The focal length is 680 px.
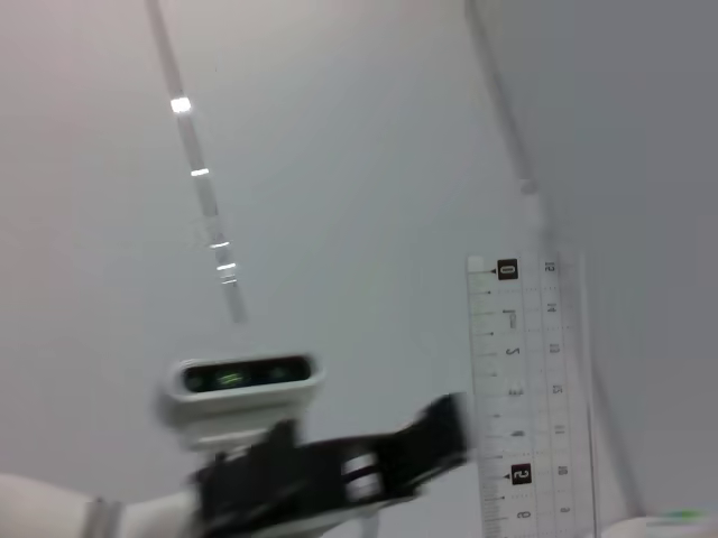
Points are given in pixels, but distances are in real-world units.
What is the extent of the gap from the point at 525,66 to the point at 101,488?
0.684 metres

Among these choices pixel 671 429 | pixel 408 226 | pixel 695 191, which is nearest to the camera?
pixel 695 191

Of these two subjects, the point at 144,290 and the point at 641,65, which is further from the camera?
the point at 144,290

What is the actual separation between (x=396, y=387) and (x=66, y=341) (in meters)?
0.378

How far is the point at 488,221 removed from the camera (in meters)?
0.867

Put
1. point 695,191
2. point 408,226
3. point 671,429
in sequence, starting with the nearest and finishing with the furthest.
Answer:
point 695,191, point 671,429, point 408,226

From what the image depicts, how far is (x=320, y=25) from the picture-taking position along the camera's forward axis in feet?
2.862

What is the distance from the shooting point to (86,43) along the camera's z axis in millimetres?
822

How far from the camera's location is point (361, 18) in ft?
2.895

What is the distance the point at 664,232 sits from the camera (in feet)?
2.208

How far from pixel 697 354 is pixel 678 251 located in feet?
0.344

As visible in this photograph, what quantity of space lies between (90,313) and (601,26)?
0.624 meters

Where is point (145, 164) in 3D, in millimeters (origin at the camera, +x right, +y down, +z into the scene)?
(-262, -126, 810)

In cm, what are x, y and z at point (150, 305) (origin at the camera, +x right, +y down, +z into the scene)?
(-24.8, 4.0, 78.5)

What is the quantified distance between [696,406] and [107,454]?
624mm

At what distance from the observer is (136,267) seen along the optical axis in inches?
31.07

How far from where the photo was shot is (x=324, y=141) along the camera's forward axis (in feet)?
2.786

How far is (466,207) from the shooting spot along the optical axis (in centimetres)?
86.5

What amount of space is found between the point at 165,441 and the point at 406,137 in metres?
0.466

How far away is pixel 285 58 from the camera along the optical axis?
85.8 centimetres

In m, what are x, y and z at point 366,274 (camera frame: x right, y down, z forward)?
(0.000, 0.005, 0.832)

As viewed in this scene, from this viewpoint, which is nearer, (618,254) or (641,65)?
(641,65)
